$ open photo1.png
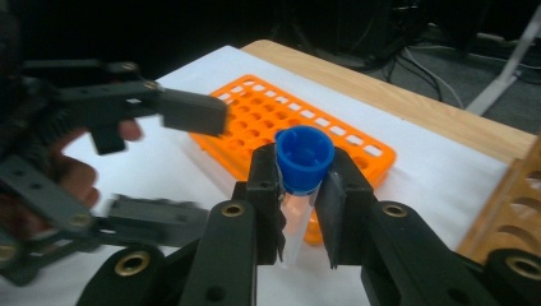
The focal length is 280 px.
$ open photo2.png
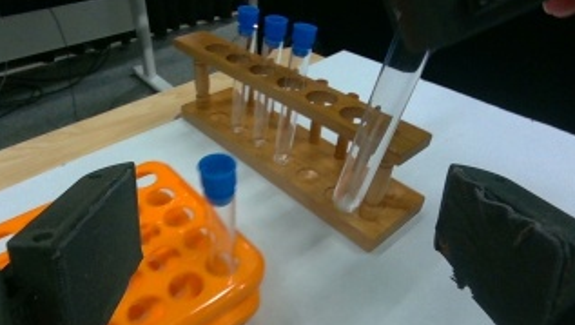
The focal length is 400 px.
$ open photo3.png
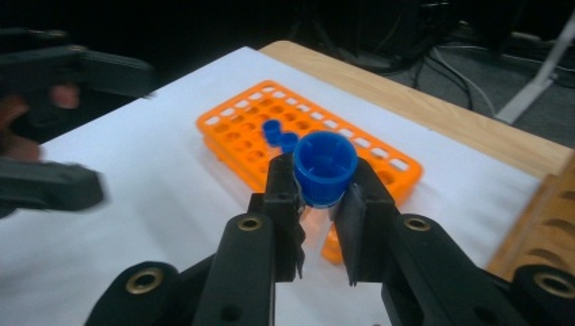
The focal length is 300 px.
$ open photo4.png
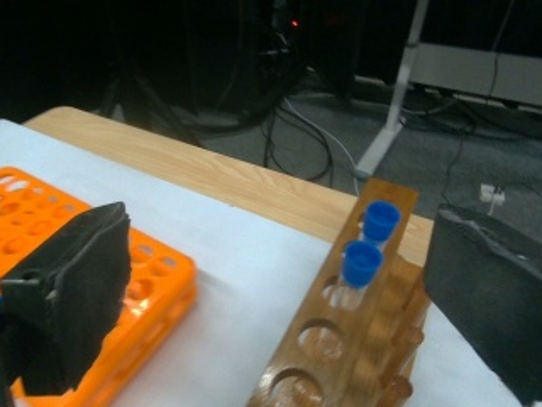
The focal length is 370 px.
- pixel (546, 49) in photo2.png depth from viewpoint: 32 inches
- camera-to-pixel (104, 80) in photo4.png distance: 58 inches
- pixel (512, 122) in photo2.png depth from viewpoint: 17 inches
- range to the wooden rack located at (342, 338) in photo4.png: 7 inches
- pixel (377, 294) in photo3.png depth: 10 inches
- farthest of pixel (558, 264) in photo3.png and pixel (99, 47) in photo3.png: pixel (99, 47) in photo3.png
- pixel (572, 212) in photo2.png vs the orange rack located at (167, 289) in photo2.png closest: the orange rack located at (167, 289) in photo2.png
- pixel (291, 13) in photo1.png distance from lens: 58 inches
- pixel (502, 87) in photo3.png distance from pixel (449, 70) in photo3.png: 11 inches
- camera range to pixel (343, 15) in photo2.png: 48 inches
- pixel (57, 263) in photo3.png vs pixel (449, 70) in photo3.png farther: pixel (449, 70) in photo3.png
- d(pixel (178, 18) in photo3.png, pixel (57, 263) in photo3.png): 38 inches
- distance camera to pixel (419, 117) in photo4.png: 71 inches
